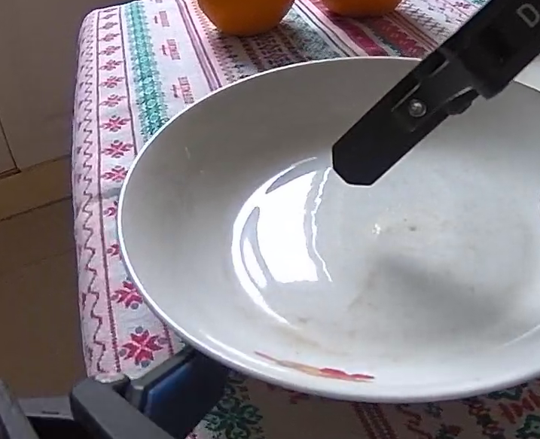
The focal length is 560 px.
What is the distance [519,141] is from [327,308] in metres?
0.103

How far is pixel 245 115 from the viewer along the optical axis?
0.216 m

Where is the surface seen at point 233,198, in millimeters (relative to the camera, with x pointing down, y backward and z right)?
(-7, -197, -13)

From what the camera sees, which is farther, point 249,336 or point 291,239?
point 291,239

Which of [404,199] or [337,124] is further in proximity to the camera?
[337,124]

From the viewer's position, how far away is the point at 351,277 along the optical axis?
0.173 m

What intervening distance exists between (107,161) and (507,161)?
209 millimetres

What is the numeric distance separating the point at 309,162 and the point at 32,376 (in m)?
0.860

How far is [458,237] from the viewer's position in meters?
0.179

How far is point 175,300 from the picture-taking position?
0.144 meters

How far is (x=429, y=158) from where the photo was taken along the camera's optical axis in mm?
210

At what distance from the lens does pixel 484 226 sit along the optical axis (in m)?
0.180

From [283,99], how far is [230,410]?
0.121 metres

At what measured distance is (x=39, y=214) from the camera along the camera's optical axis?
46.87 inches

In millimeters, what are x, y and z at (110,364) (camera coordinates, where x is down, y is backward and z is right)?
(53, -200, -61)

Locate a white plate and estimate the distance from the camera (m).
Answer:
(403, 247), 0.180 m

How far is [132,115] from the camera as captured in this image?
33.6 cm

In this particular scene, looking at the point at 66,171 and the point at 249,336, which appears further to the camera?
the point at 66,171
